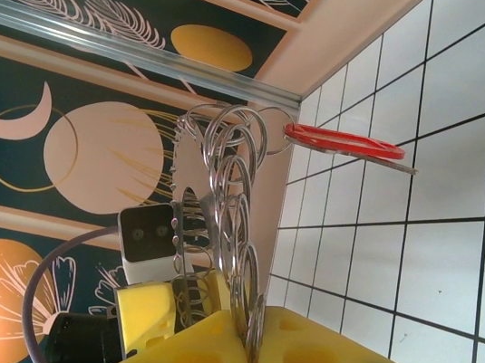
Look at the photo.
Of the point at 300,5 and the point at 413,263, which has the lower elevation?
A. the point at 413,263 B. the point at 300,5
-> A
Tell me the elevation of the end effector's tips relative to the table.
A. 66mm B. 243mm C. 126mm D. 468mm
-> B
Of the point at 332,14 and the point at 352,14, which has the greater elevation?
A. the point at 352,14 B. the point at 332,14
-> B
